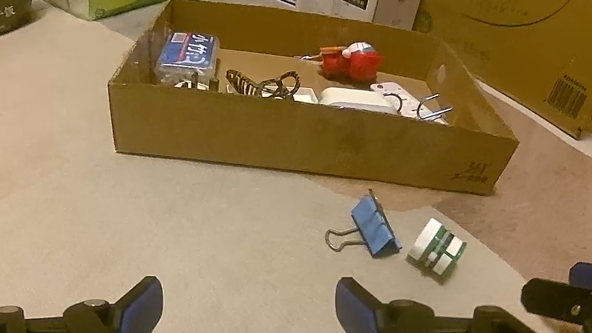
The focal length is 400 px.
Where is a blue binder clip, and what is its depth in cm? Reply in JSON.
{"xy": [372, 223], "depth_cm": 26.7}
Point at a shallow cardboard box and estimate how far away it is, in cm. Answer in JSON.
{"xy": [467, 154], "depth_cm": 29.2}
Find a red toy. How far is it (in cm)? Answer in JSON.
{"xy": [357, 62], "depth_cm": 41.2}
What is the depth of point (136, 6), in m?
0.543
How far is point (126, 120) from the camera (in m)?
0.285
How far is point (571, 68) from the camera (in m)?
0.404
